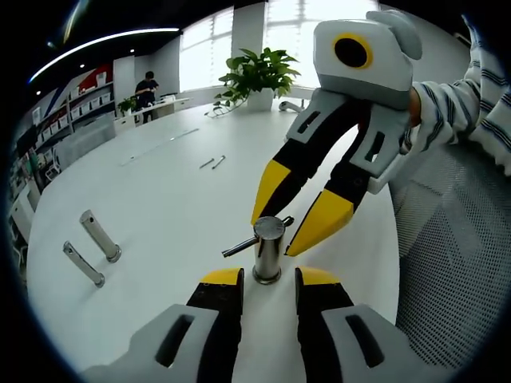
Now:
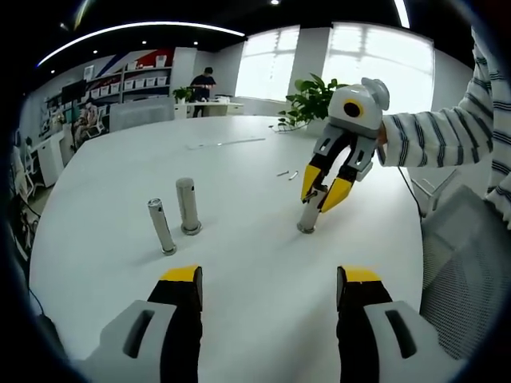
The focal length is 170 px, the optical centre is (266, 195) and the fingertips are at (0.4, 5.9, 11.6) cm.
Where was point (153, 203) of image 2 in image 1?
[64, 247]
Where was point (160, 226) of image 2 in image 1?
[80, 264]
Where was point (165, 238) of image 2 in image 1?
[90, 273]
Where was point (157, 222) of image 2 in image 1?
[76, 261]
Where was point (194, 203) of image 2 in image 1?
[103, 232]
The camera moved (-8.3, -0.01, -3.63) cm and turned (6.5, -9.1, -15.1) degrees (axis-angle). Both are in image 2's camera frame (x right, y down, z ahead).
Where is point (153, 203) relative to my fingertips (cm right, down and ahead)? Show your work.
Match in image 1: (64, 247)
Lens distortion: too large to triangulate
Estimated depth ≈ 12.1 cm
Right of the camera ≈ -9.7 cm
Down from the camera ≈ 0.8 cm
Offset = (right, down, depth) - fingertips = (-9.7, 0.8, 12.1) - (0.4, 5.9, 11.6) = (-10.1, -5.1, 0.5) cm
Would closing now pinch that exact spot? no
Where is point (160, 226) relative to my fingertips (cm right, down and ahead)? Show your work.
Match in image 1: (80, 264)
Lens distortion: too large to triangulate
Estimated depth ≈ 13.2 cm
Right of the camera ≈ -9.8 cm
Down from the camera ≈ 2.9 cm
Offset = (right, down, depth) - fingertips = (-9.8, 2.9, 13.2) - (0.4, 5.9, 11.6) = (-10.2, -3.0, 1.6) cm
Would closing now pinch that exact spot? no
